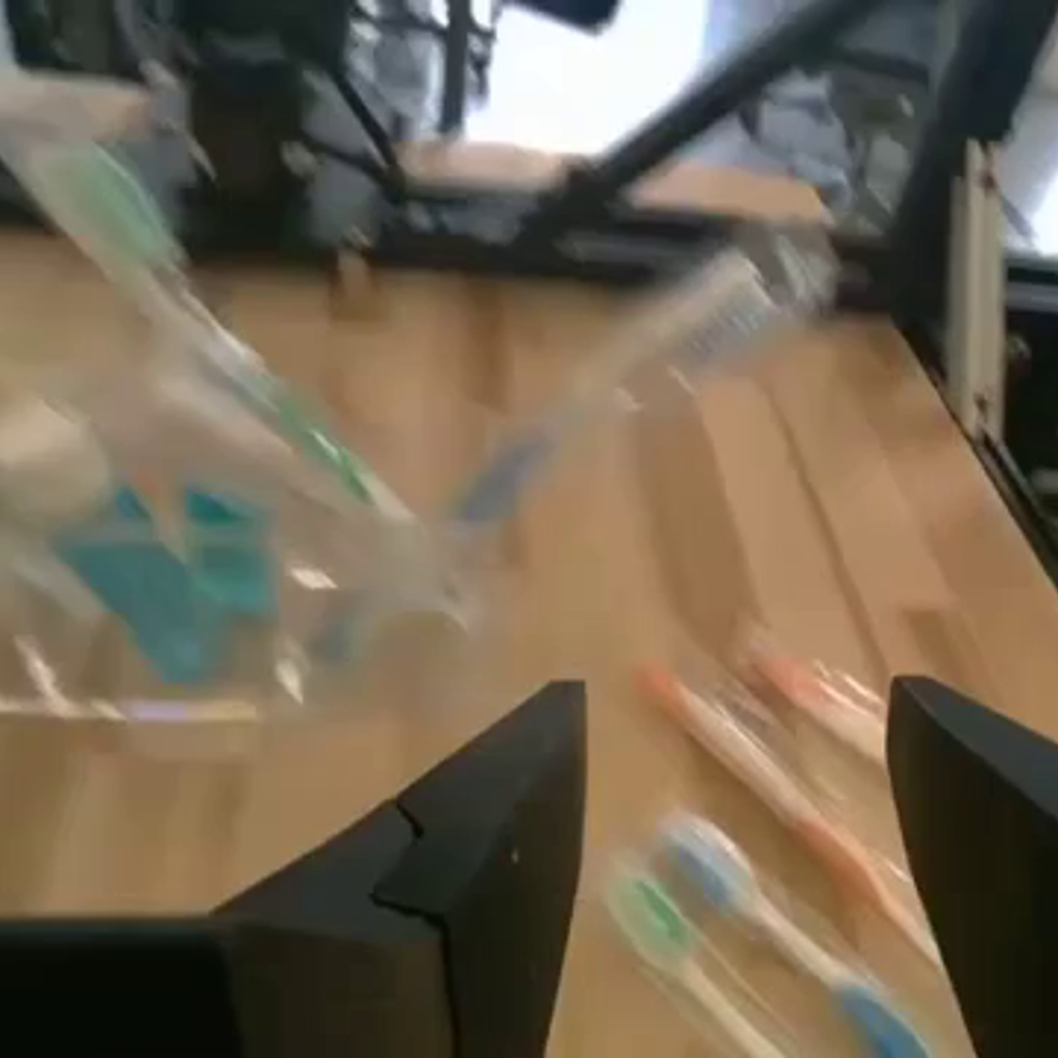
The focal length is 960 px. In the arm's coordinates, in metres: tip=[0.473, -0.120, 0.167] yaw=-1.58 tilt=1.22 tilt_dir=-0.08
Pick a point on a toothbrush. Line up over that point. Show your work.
Toothbrush: at (703, 850)
Where the gripper would land: below the image
Gap right in the image: about 0.034 m
Gap up in the image: about 0.087 m
Image right, in the arm's axes = (cos(yaw), sin(yaw)) = (cos(-1.58), sin(-1.58)) = (-0.009, -1.000)
Image up, in the arm's axes = (-sin(yaw), cos(yaw)) = (1.000, -0.009)
Move = gap right * image right + gap up * image up = 0.034 * (-0.009, -1.000) + 0.087 * (1.000, -0.009) = (0.087, -0.035) m
Goal = tip + move = (0.473, -0.120) + (0.087, -0.035) = (0.560, -0.155) m
Length of the move = sqrt(0.087^2 + (-0.035)^2) = 0.094 m
Lined up already (within 0.02 m)? 0.094 >= 0.02, so no
